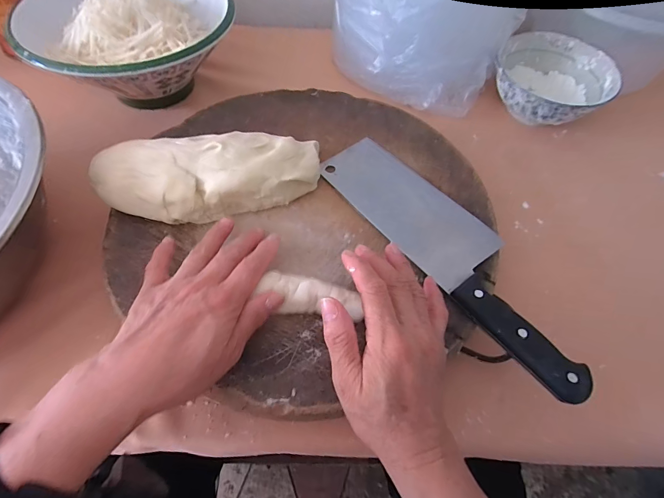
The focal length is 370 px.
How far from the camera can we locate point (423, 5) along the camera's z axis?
400mm

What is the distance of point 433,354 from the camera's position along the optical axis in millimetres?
237

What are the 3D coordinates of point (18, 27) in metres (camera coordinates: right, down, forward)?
(-0.336, -0.238, 0.394)

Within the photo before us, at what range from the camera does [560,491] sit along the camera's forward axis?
34.78 inches

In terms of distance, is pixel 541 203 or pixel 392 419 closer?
pixel 392 419

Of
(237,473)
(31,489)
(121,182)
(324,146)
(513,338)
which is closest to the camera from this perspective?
(31,489)

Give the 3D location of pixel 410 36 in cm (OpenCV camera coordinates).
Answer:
(9.1, -24.7, 42.6)

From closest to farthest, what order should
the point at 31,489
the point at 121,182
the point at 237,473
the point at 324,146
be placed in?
the point at 31,489, the point at 121,182, the point at 324,146, the point at 237,473

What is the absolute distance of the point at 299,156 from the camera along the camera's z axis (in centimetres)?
33.6

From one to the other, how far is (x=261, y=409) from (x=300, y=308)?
7.5cm

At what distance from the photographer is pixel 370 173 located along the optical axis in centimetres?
37.3

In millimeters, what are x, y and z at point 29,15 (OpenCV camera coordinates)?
(-335, -260, 406)

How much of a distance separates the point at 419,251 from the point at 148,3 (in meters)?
0.406

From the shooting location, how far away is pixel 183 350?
223 mm

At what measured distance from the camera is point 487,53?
1.508 feet

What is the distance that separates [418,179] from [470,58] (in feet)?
0.692

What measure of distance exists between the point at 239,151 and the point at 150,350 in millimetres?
179

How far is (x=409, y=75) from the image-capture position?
18.31 inches

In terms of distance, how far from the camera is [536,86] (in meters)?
0.505

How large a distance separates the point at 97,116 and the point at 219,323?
0.395 metres

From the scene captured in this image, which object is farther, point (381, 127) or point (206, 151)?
point (381, 127)

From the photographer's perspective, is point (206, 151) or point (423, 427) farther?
point (206, 151)

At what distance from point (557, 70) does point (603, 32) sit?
71mm
